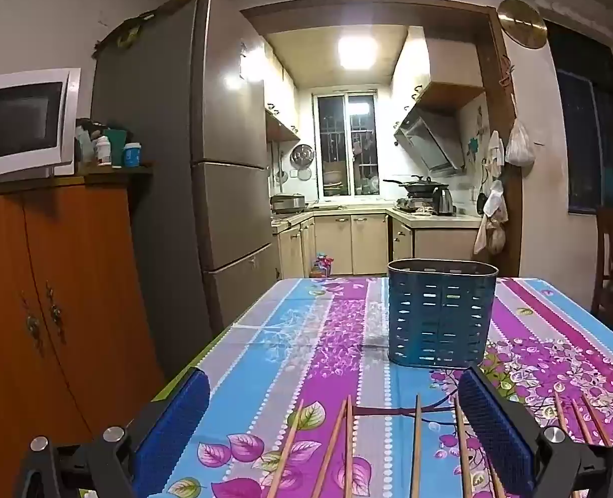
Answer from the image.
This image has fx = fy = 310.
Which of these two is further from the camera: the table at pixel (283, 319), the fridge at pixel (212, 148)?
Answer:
fridge
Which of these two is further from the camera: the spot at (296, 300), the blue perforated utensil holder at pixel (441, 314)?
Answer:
spot at (296, 300)
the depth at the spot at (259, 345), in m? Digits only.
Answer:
0.512
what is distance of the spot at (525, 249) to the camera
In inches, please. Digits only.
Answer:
54.6
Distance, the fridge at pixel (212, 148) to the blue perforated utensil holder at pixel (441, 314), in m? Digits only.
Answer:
0.865
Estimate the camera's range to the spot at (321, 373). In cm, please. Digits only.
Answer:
41.3
